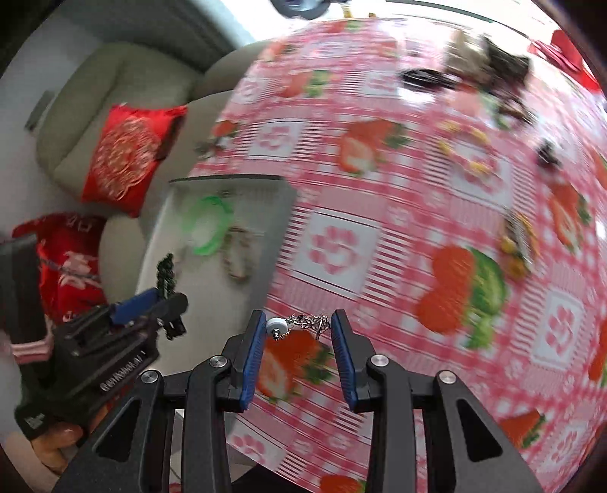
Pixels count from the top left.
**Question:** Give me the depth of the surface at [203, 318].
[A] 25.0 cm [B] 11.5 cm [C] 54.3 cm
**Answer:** [A]

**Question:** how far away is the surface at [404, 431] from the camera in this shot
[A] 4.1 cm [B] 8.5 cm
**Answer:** [A]

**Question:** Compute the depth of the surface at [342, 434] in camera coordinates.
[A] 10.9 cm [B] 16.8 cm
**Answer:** [B]

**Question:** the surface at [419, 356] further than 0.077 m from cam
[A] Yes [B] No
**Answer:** [A]

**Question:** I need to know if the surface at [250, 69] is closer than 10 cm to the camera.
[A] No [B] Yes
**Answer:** [A]

